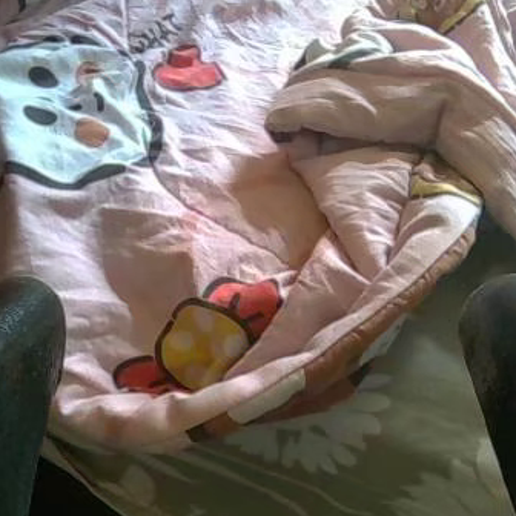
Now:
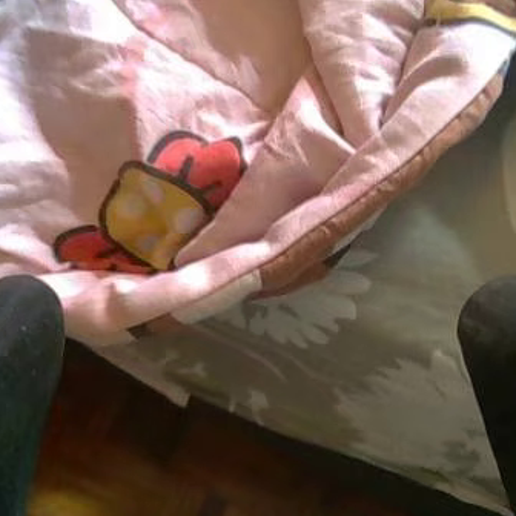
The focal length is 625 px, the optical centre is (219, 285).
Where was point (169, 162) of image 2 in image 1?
[221, 297]
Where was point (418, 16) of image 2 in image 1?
[405, 194]
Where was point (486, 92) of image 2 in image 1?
[464, 237]
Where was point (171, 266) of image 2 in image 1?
[222, 380]
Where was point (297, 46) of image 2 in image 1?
[312, 223]
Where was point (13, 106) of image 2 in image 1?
[89, 262]
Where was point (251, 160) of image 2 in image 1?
[286, 295]
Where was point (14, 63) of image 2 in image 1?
[90, 233]
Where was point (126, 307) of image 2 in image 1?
[186, 410]
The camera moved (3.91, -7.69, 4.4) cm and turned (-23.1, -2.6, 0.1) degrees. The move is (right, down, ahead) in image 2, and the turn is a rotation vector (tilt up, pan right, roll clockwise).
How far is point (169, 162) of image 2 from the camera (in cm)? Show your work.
Match in image 1: (221, 297)
Lens distortion: small
Corrected for the turn = (221, 297) rotated by (23.1, 2.6, -0.1) degrees = (251, 32)
Shift in y = 32 − 162 = -130 px
Pixels from centre = 32 − 285 = -253 px
Depth = (focal length × move down − pixels from centre × move ahead) / shift = (625 × (-7.69) − (-253) × 4.4) / (-130) = (-4806.25 − (-1113.2)) / (-130) = -3693.05 / (-130) = 28.4 cm
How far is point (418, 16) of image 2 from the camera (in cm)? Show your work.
Match in image 1: (405, 194)
Lens distortion: small
Corrected for the turn = (405, 194) rotated by (23.1, 2.6, -0.1) degrees = (469, -101)
Shift in y = -101 − 16 = -117 px
Pixels from centre = -101 − 285 = -386 px
Depth = (focal length × move down − pixels from centre × move ahead) / shift = (625 × (-7.69) − (-386) × 4.4) / (-117) = (-4806.25 − (-1698.4)) / (-117) = -3107.85 / (-117) = 26.6 cm
